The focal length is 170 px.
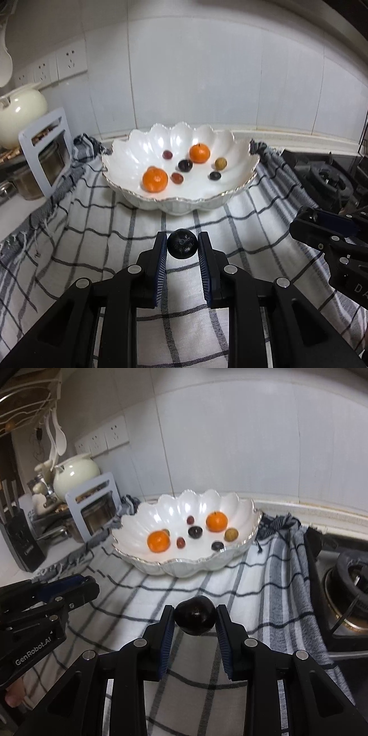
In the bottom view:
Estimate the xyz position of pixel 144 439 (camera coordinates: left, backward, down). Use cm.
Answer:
(11.2, -40.3, -31.2)

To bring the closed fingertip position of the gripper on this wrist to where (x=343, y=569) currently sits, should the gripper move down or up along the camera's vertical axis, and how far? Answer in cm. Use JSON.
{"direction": "up", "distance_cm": 2.4}

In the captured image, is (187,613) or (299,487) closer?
(187,613)

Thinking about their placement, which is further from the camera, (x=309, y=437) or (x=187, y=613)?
(x=309, y=437)

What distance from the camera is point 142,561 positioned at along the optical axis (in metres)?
0.229

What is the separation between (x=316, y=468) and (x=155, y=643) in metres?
0.453

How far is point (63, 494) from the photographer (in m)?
0.405

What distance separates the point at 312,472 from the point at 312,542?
0.687 feet

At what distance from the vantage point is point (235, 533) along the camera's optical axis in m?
0.317

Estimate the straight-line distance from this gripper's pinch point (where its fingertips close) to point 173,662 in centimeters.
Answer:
9.6

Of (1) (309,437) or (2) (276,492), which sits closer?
(1) (309,437)

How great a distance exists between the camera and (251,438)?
0.314m

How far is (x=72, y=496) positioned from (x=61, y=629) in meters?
0.390

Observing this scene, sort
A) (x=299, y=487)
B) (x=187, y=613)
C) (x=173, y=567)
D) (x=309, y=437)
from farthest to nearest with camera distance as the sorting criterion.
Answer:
(x=299, y=487), (x=309, y=437), (x=173, y=567), (x=187, y=613)

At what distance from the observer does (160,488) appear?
48.8 cm

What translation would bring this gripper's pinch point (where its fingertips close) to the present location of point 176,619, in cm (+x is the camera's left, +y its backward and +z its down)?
(1.4, 1.5, 0.1)

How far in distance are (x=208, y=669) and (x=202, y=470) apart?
423 mm

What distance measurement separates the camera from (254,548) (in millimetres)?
310

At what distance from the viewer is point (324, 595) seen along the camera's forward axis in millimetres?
185

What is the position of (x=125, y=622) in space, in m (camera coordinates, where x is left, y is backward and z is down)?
(0.088, -0.230, 0.101)

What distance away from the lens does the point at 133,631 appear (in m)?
0.216

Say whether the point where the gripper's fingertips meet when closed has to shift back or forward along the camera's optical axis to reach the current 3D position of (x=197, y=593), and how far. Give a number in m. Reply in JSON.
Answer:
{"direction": "forward", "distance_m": 0.116}

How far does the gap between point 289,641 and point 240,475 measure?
0.371 metres

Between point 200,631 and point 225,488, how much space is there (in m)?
0.392

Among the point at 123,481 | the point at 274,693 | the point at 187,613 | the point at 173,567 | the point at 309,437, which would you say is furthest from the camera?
the point at 123,481

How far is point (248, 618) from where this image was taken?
201mm

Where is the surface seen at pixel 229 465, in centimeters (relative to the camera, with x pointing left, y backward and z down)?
(-10.8, -37.7, -21.3)
